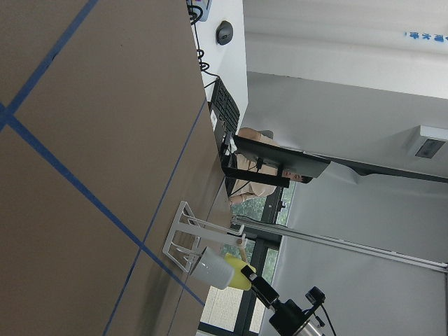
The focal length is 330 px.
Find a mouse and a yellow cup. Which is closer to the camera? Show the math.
Mouse: pixel (225, 31), depth ≈ 110.7 cm
Yellow cup: pixel (240, 283), depth ≈ 79.5 cm
Depths: 79.5 < 110.7
Answer: yellow cup
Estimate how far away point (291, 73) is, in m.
2.371
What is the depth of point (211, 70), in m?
1.125
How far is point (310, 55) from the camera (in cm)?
242.2
